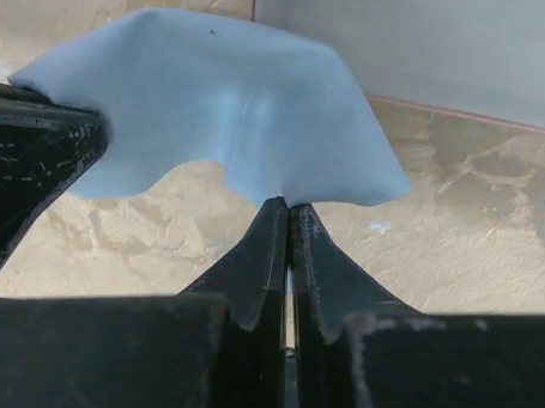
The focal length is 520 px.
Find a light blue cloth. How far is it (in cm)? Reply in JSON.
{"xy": [209, 87], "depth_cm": 15.9}
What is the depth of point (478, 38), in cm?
17.0
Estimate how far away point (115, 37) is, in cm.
13.7
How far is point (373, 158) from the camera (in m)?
0.134
